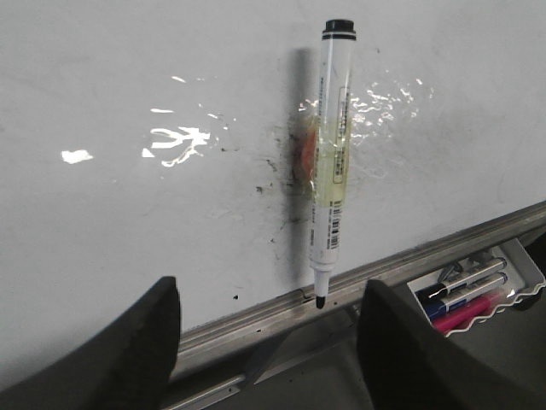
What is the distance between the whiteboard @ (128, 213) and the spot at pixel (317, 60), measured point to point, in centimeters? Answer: 12.1 cm
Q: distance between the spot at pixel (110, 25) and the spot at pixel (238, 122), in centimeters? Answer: 6.8 cm
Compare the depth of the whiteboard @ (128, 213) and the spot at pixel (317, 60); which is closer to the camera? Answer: The whiteboard @ (128, 213)
